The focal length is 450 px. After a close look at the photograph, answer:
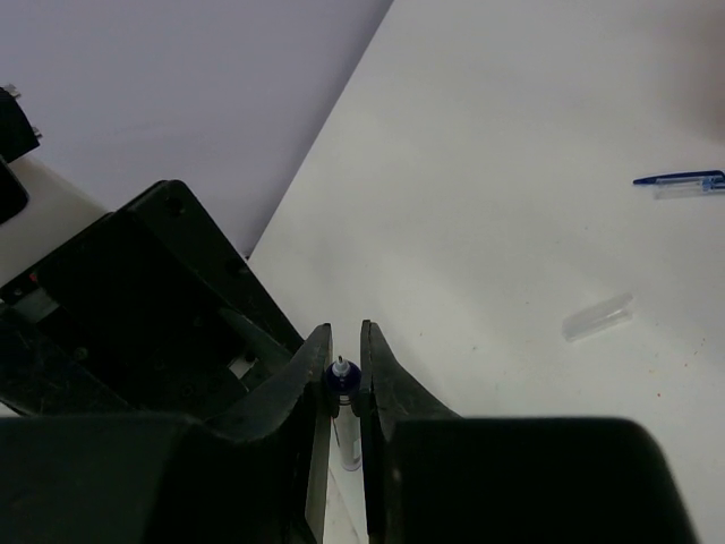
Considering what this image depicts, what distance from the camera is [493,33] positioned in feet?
1.397

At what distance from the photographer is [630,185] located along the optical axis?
0.285 meters

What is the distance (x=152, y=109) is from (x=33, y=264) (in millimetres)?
487

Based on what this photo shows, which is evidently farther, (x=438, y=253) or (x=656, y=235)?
(x=438, y=253)

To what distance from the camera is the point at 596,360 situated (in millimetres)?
270

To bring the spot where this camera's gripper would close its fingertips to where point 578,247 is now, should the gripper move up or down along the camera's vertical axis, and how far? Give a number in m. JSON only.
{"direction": "up", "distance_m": 0.038}

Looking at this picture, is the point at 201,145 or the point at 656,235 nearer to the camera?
the point at 656,235

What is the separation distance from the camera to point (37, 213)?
0.160 m

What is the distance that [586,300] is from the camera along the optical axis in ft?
0.936

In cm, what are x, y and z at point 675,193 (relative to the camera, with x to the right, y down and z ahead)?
(18.4, -4.9, 26.2)

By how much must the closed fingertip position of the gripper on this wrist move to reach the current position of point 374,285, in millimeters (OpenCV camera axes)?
(15, -9, 303)

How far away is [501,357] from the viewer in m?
0.321

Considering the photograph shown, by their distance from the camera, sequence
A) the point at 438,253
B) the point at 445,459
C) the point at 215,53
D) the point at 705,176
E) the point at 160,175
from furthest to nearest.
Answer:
the point at 160,175 > the point at 215,53 > the point at 438,253 > the point at 705,176 > the point at 445,459

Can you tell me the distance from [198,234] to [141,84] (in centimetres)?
48.7

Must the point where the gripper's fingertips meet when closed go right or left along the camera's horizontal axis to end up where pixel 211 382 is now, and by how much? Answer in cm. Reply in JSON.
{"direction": "left", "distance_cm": 5.5}

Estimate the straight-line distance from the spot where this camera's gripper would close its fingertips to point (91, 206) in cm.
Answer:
11.4

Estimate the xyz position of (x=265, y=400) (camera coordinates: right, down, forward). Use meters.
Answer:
(-0.019, 0.023, 0.084)

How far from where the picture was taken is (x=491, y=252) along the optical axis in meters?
0.353

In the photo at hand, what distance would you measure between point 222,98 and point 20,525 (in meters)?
0.643

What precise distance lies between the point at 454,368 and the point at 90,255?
267 millimetres

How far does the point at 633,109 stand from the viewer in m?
0.298

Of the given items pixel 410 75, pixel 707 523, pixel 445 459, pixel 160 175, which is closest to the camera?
pixel 445 459

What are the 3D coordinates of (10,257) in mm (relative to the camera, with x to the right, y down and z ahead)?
(-123, -6, 154)

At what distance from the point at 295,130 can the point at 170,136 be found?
0.172 metres

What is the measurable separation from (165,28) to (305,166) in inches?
9.33

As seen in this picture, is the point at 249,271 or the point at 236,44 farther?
the point at 236,44

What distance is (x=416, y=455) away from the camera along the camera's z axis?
3.2 cm
